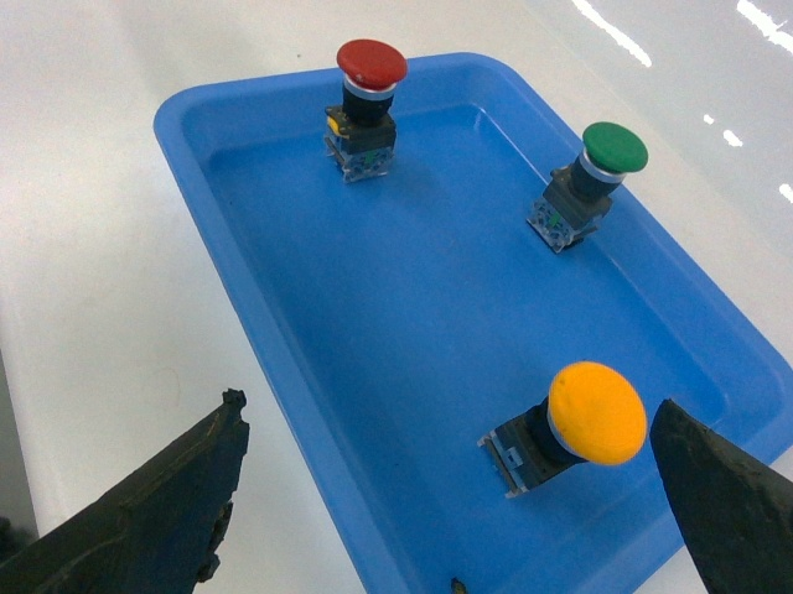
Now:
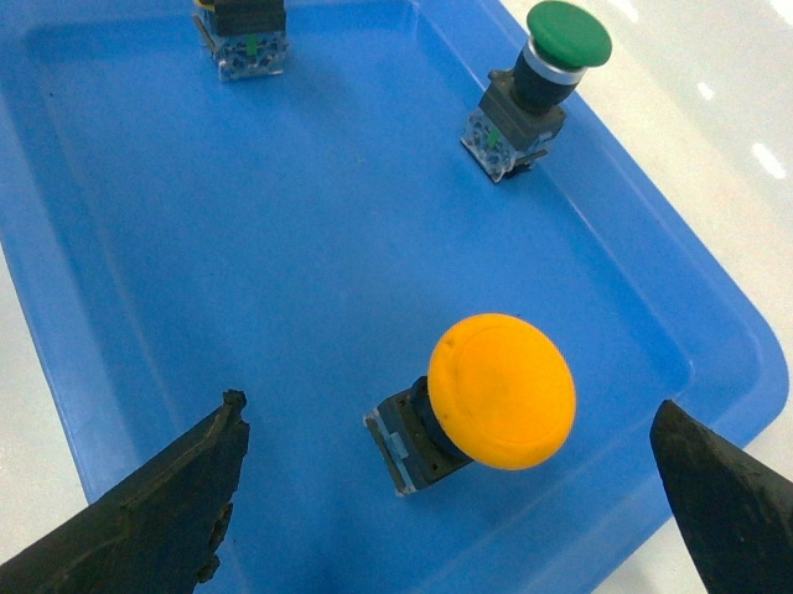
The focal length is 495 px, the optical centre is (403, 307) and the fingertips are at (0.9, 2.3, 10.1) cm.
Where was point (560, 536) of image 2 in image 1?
[630, 529]
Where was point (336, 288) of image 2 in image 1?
[445, 342]
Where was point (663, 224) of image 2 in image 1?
[694, 283]
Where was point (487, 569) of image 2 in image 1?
[576, 556]
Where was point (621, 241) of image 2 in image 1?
[660, 297]
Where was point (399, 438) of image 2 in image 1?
[515, 451]
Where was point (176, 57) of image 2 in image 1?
[310, 166]
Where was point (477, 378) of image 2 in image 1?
[582, 404]
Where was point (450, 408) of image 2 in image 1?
[566, 424]
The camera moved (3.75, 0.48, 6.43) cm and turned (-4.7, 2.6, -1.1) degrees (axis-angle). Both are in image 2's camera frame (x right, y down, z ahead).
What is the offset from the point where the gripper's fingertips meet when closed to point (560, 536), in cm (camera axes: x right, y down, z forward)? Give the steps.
Same point in image 1: (630, 529)
Lens distortion: small
Without the rotation = (630, 529) rotated by (4.7, -2.6, 1.1) degrees = (593, 482)
Disparity in y = 482 - 536 = -54 px
Pixels from centre = 482 - 307 = 175 px
Depth = (focal length * move down - pixels from centre * move ahead) / disparity = (495 * 0.48 - 175 * 6.43) / (-54) = (237.6 - 1125.25) / (-54) = -887.65 / (-54) = 16.4 cm
Right of the camera = (x - centre x) * depth / focal length = (560 - 403) * 16.4 / 495 = 5.2 cm
Down from the camera = (y - centre y) * depth / focal length = (536 - 307) * 16.4 / 495 = 7.6 cm
Offset = (right, down, depth) - fingertips = (5.2, 7.6, 16.4) - (0.9, 2.3, 10.1) = (4.3, 5.3, 6.3) cm
Between the fingers? no
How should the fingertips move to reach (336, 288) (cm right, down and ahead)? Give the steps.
Same point in image 1: (445, 342)
Lens distortion: small
Without the rotation = (445, 342) rotated by (4.7, -2.6, 1.1) degrees = (422, 302)
Disparity in x = 422 - 336 = 86 px
Pixels from centre = 422 - 403 = 19 px
Depth = (focal length * move right - pixels from centre * move ahead) / disparity = (495 * 3.75 - 19 * 6.43) / 86 = (1856.25 - 122.17) / 86 = 1734.08 / 86 = 20.2 cm
Right of the camera = (x - centre x) * depth / focal length = (336 - 403) * 20.2 / 495 = -2.7 cm
Down from the camera = (y - centre y) * depth / focal length = (288 - 307) * 20.2 / 495 = -0.8 cm
Offset = (right, down, depth) - fingertips = (-2.7, -0.8, 20.2) - (0.9, 2.3, 10.1) = (-3.6, -3.1, 10.1) cm
Between the fingers? no
